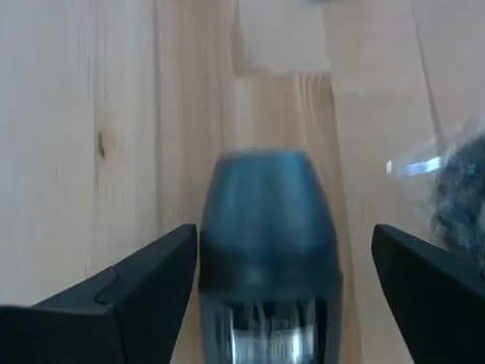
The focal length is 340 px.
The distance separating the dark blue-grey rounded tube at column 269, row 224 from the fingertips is 1.5 centimetres.
